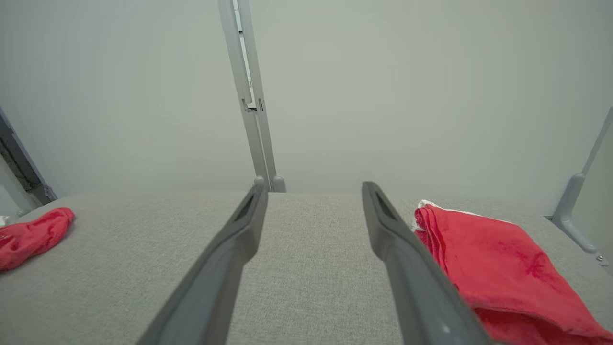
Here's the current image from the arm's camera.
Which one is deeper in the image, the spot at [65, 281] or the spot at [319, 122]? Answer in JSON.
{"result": "spot at [319, 122]"}
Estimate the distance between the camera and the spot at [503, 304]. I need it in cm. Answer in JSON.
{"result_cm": 19.1}
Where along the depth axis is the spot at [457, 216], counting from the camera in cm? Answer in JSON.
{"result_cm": 29.1}
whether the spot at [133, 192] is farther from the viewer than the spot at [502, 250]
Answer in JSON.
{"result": true}
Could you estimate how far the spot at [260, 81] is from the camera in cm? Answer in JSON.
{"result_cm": 69.2}
